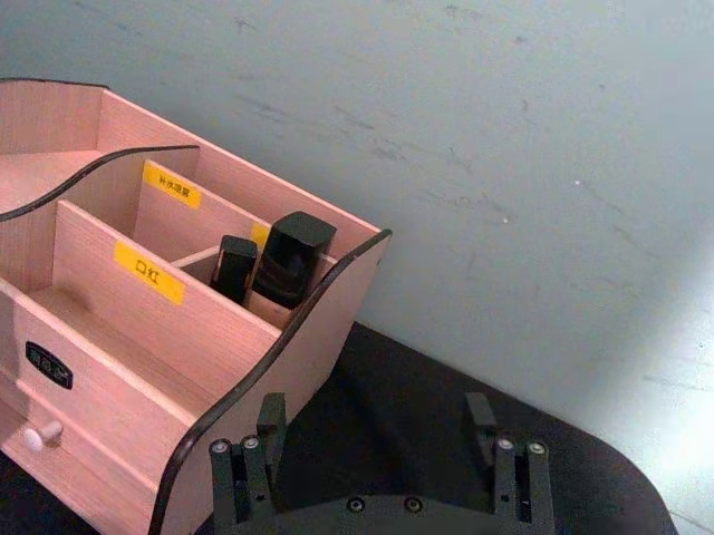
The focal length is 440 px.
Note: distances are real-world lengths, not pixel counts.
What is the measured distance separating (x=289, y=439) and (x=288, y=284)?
0.404 ft

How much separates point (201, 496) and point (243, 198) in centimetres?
20.7

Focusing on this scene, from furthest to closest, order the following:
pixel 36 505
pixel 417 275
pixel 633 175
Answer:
pixel 417 275
pixel 633 175
pixel 36 505

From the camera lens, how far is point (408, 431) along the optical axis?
13.29 inches

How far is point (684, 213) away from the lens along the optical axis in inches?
13.29

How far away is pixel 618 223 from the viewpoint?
353 millimetres

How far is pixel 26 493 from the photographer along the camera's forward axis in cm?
21.4

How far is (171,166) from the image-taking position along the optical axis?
0.317m

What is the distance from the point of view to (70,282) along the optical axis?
0.874 feet

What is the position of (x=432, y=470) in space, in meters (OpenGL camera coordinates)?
(0.056, -0.146, -0.314)

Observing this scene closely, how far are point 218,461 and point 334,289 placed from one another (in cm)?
11.7

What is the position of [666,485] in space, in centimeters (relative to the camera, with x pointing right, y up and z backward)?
(29.6, -20.7, -41.3)

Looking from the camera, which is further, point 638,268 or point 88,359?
point 638,268

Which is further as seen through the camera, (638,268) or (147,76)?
(147,76)

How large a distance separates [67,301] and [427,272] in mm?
285

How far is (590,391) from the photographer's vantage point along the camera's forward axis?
0.405m

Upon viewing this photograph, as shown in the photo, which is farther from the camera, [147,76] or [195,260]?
[147,76]

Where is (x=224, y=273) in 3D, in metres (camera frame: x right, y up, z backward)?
(-0.070, -0.003, -0.239)

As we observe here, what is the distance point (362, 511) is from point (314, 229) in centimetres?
15.4

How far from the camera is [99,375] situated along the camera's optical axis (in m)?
0.184

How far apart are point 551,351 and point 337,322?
232mm

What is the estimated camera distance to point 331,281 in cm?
22.3

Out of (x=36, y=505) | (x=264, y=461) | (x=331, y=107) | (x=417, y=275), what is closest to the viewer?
(x=264, y=461)
